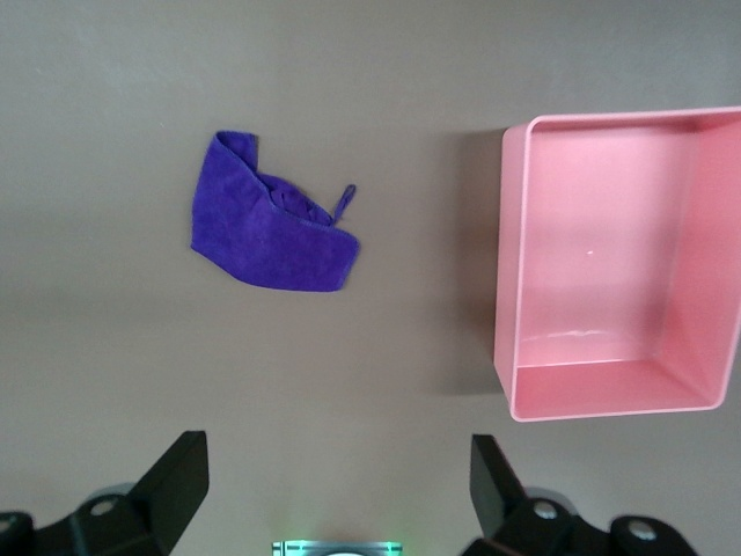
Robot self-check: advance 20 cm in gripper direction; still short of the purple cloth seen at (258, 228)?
yes
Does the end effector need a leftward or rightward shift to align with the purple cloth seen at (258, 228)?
Going by the photo, left.
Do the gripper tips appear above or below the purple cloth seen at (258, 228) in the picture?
In the picture, the gripper tips are below the purple cloth seen at (258, 228).
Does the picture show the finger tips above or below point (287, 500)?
In the picture, the finger tips are above point (287, 500).
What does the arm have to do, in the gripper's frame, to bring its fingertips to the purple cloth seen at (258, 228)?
You'd move 11.2 cm left, 7.7 cm up and 33.9 cm forward.
